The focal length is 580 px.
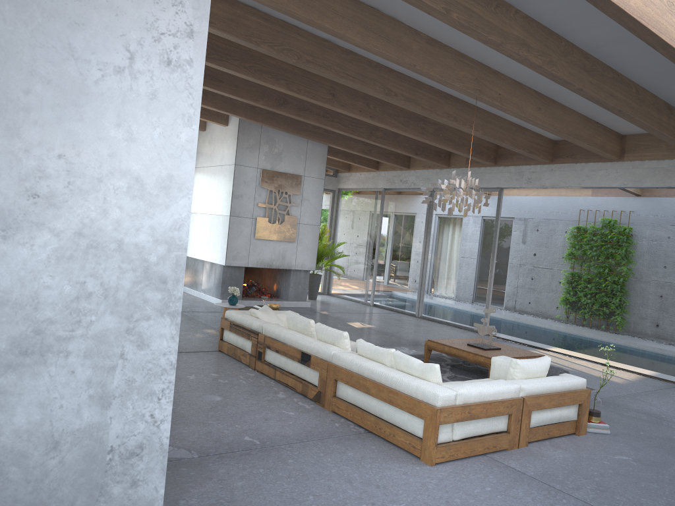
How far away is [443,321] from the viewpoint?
464 inches

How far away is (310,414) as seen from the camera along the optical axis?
5.08 m

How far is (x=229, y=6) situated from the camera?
6.30 m

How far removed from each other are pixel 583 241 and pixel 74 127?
13.6 m

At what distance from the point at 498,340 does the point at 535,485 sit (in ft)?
21.1

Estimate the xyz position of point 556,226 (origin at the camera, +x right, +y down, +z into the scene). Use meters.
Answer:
(5.44, -0.66, 14.51)

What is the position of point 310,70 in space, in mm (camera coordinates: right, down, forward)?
(-330, -2208, 7057)

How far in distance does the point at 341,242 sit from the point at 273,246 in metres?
2.31

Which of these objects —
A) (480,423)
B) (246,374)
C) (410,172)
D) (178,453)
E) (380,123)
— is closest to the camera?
(178,453)

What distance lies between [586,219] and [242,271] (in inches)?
319

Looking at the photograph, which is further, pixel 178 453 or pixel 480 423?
pixel 480 423

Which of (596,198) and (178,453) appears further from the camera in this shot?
(596,198)

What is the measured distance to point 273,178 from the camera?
11.4 m

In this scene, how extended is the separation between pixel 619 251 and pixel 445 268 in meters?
4.20

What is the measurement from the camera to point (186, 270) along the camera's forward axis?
1266cm

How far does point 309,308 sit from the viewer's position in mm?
11971

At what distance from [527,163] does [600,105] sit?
11.9 ft

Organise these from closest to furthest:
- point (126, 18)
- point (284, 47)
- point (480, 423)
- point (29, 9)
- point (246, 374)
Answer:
point (29, 9) → point (126, 18) → point (480, 423) → point (246, 374) → point (284, 47)

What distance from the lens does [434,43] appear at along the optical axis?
646cm

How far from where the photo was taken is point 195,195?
12.4 meters

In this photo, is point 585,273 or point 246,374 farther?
point 585,273

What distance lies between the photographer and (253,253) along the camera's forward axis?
1134cm

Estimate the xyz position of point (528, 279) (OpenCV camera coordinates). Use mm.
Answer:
(4922, 689, 15077)
